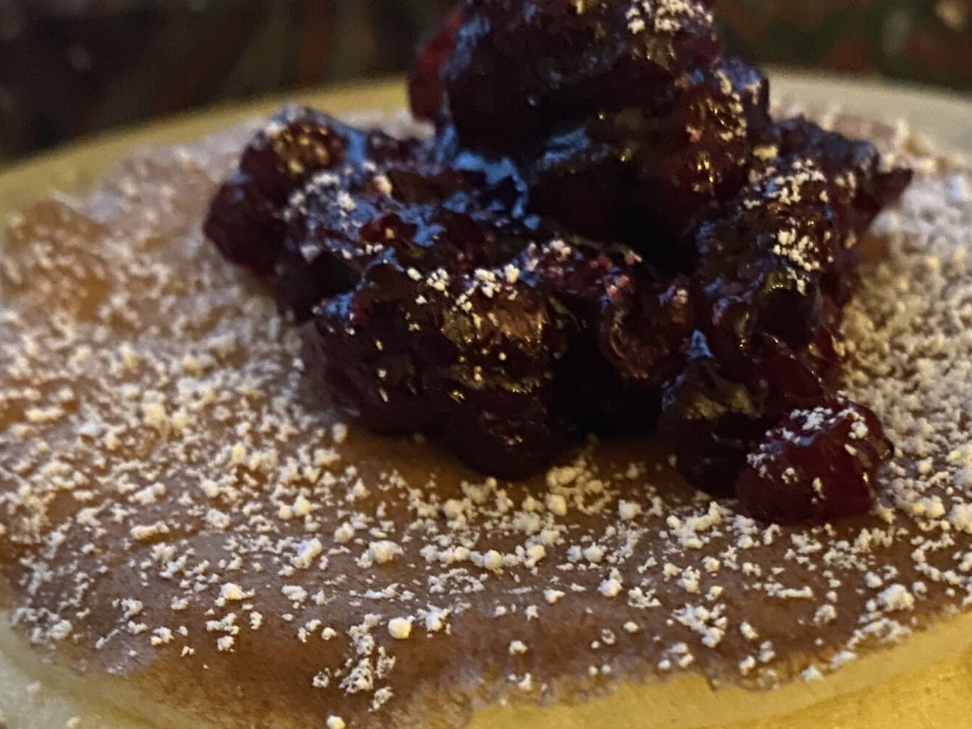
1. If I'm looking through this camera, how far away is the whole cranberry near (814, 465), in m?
0.168 m
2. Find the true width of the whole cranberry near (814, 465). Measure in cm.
1.0 cm
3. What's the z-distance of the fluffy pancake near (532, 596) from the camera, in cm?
16.7 cm
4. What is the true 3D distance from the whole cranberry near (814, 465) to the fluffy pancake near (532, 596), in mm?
27 mm
